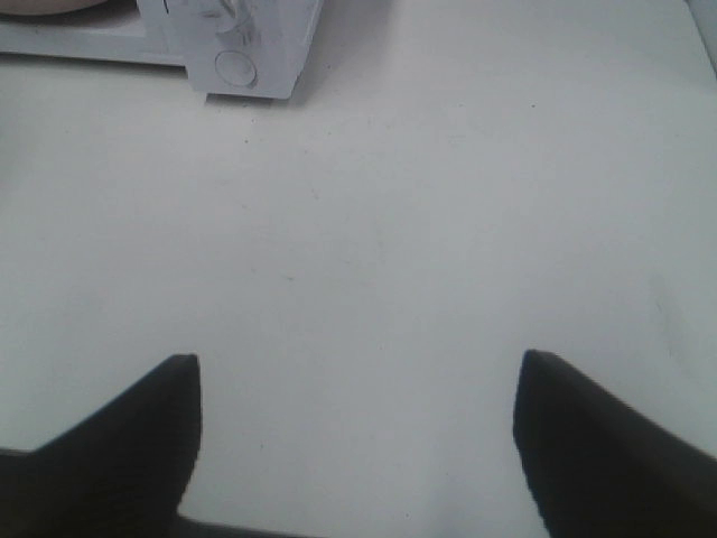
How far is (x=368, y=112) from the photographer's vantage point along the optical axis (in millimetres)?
526

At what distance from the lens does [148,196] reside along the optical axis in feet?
1.530

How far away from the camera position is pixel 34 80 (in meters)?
0.557

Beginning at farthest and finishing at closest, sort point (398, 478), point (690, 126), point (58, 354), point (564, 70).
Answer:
1. point (564, 70)
2. point (690, 126)
3. point (58, 354)
4. point (398, 478)

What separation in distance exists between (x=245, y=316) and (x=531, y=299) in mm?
206

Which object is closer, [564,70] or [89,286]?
[89,286]

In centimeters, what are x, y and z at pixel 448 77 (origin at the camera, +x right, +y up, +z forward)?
(9.0, 16.8, 55.7)

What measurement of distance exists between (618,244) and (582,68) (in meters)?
0.221

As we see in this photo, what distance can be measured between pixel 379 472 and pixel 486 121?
1.078 feet

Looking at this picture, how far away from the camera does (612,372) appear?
0.372 metres

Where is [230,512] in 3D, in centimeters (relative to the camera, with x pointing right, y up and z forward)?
(-7.3, -15.3, 32.4)

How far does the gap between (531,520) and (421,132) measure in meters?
0.324

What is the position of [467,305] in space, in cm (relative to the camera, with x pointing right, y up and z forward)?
(7.9, -4.2, 40.2)

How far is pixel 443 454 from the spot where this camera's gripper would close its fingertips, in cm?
24.5

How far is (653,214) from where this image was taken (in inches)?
17.81

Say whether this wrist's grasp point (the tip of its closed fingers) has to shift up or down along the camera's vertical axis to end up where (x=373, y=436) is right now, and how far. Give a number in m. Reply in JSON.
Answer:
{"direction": "down", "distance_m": 0.086}

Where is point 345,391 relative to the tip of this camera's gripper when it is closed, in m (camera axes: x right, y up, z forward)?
(-0.008, -0.063, 0.244)

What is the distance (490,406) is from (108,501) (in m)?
0.312

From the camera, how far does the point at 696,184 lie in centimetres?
47.2

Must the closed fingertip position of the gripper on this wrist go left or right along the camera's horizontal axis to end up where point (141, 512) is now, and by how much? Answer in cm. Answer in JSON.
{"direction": "left", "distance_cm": 3.5}

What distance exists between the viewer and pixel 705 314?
39.8 centimetres

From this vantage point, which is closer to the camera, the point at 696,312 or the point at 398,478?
the point at 398,478

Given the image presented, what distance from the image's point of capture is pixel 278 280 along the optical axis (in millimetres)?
416

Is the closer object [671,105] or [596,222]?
[596,222]

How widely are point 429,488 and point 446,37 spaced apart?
1.487ft

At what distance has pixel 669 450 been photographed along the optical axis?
0.080m

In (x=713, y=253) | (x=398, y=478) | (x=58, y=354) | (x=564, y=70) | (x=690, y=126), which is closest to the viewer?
(x=398, y=478)
